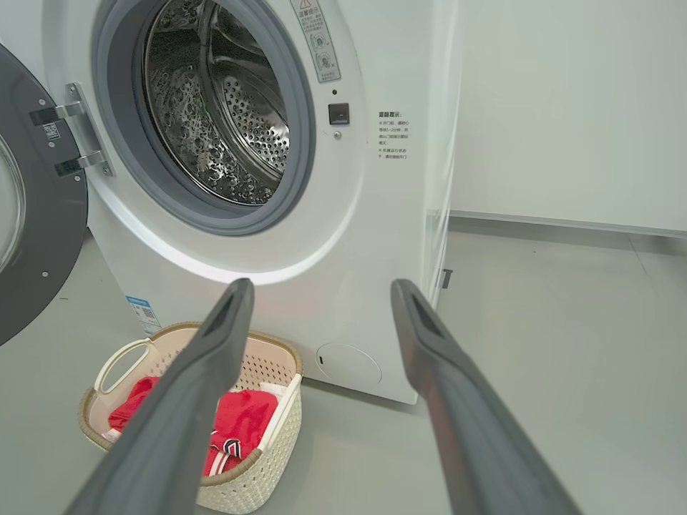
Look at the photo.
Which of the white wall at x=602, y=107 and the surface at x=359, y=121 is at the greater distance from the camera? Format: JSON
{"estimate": "white wall at x=602, y=107"}
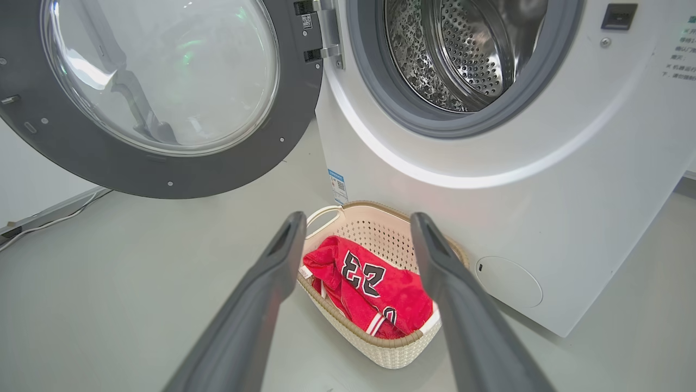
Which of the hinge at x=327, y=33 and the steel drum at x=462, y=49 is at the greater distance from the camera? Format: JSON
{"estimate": "steel drum"}
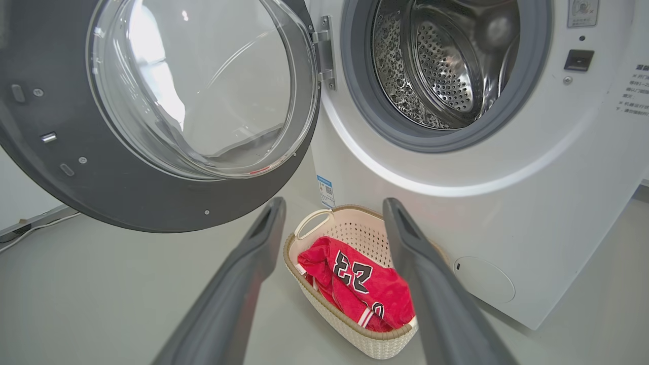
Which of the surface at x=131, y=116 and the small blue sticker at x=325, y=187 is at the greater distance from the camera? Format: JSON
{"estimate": "small blue sticker at x=325, y=187"}
